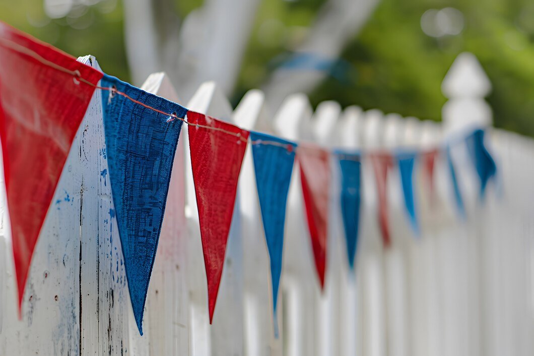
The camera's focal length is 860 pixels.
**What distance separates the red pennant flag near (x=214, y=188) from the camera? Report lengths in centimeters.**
It's about 74.5 cm away.

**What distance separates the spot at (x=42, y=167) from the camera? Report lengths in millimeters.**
575 mm.

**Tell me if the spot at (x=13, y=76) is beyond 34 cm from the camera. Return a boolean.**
True

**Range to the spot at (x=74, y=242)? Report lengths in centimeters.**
Estimated at 67.2 cm.

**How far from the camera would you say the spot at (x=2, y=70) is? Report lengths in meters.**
Somewhere near 0.557 m.

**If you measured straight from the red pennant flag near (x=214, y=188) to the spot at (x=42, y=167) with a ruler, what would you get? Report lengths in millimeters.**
Roughly 200 mm.

